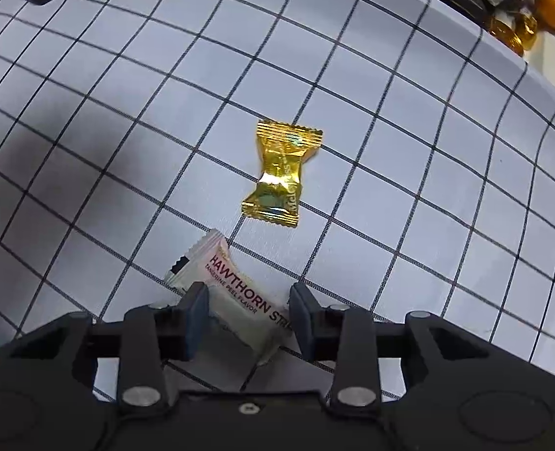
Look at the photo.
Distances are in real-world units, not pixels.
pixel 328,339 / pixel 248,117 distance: 5.2 inches
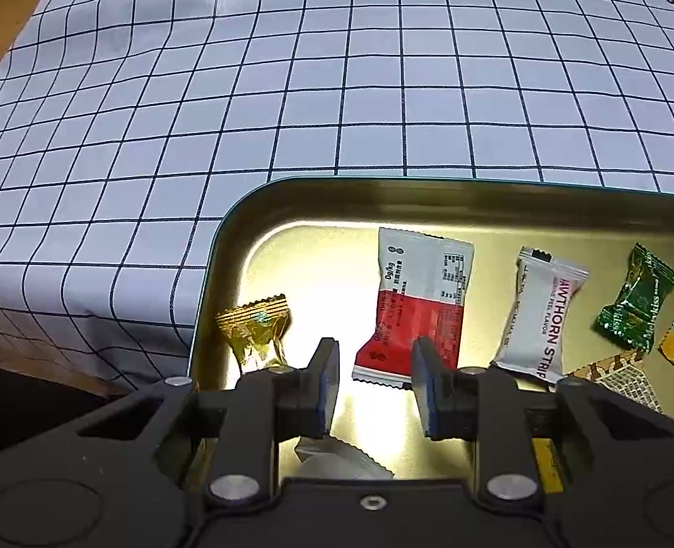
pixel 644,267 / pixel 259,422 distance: 8.1 inches
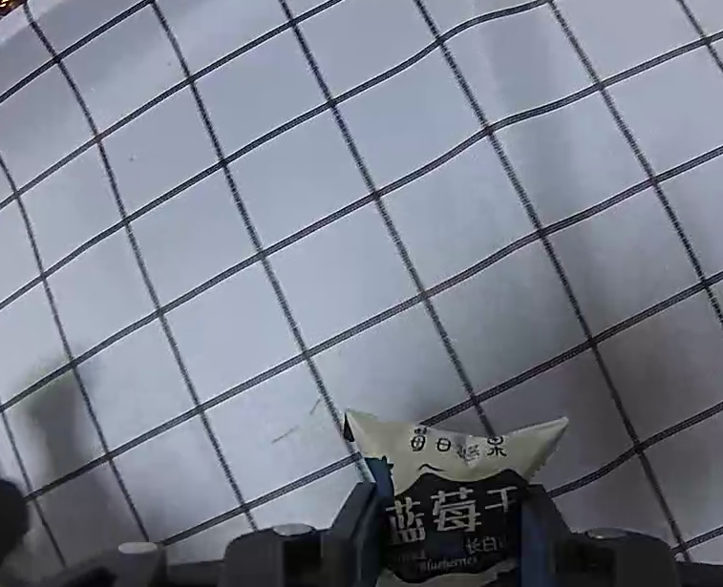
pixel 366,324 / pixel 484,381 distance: 1.5 inches
